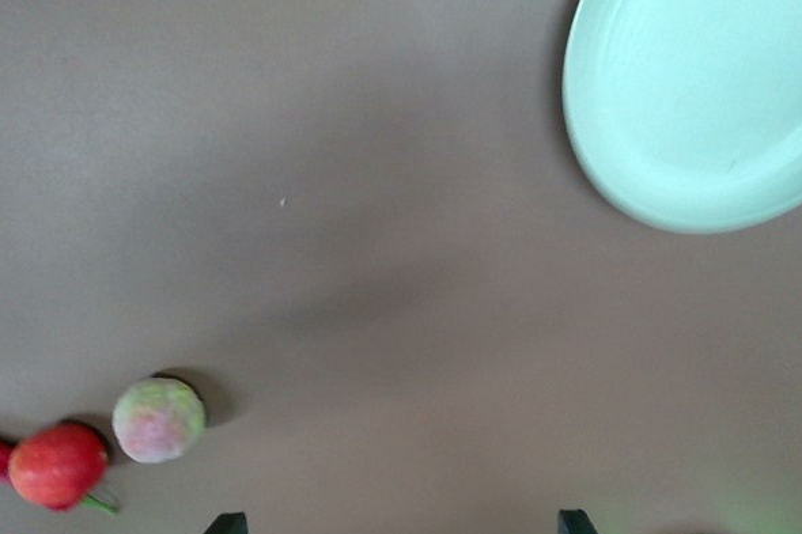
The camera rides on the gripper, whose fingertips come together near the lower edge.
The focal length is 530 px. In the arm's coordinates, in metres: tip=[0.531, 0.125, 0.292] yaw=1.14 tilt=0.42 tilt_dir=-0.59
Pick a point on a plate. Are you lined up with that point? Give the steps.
Plate: pixel (717, 112)
Going straight down, the gripper lands at: (445, 215)
Error right in the image ≈ 0.191 m
Error up in the image ≈ 0.079 m
Image right, in the arm's axes = (cos(yaw), sin(yaw)) = (cos(1.14), sin(1.14)) = (0.418, 0.909)
Image up, in the arm's axes = (-sin(yaw), cos(yaw)) = (-0.909, 0.418)
Move = error right × image right + error up × image up = 0.191 × (0.418, 0.909) + 0.079 × (-0.909, 0.418) = (0.008, 0.207) m
Goal = tip + move = (0.531, 0.125) + (0.008, 0.207) = (0.539, 0.332) m
Length of the move = √(0.008² + 0.207²) = 0.207 m
Lined up (within 0.02 m)? 0.207 ≥ 0.02, so no
